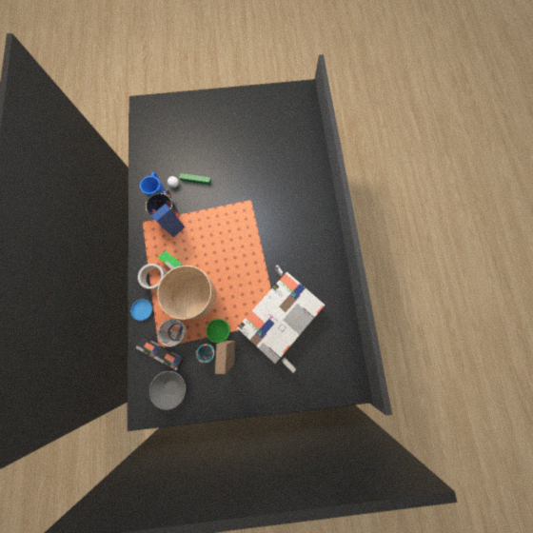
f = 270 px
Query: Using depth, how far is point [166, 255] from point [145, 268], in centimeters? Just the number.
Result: 8.8
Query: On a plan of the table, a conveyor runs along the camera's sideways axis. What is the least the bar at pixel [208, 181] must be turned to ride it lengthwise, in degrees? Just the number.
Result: 9
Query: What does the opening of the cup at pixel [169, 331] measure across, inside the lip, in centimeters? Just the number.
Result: 8.6
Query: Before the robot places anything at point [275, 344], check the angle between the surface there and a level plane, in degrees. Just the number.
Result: 0
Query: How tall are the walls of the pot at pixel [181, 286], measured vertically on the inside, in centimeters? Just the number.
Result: 13.3
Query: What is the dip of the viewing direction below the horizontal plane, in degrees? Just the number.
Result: 77
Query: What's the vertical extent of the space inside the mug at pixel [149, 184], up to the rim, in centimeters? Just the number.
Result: 8.6
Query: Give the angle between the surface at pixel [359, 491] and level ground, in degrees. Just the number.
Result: 90
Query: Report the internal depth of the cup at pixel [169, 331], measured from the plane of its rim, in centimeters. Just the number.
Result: 6.9
